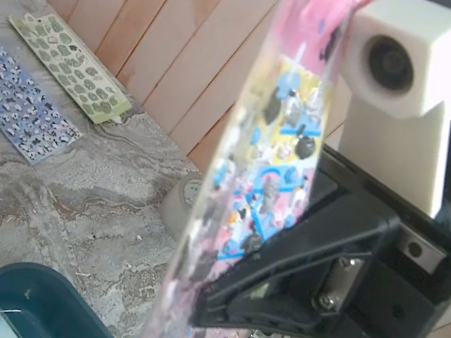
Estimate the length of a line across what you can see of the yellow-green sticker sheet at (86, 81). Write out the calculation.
Actual size ≈ 19.5 cm
Edges: (32, 16), (118, 118)
Size in pixels = √((118 - 32)² + (118 - 16)²) = 133 px
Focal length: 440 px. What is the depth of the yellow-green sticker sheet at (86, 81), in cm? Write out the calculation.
Distance = focal length × actual size / size in pixels = 440 × 19.5 / 133 = 64.5 cm
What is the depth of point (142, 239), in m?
0.572
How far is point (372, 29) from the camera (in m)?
0.142
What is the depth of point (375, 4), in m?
0.147
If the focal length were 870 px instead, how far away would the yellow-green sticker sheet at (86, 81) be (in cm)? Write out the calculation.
Distance = focal length × actual size / size in pixels = 870 × 19.5 / 133 = 127.6 cm
